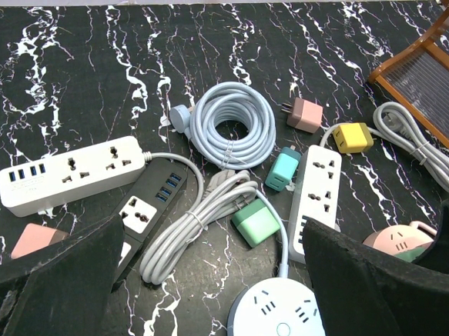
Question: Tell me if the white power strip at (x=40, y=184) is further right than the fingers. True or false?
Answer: false

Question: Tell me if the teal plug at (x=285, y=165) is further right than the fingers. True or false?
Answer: true

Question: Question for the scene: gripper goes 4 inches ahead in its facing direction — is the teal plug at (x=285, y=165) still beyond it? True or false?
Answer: true

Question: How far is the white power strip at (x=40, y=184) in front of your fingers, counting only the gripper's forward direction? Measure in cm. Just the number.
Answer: 13.2

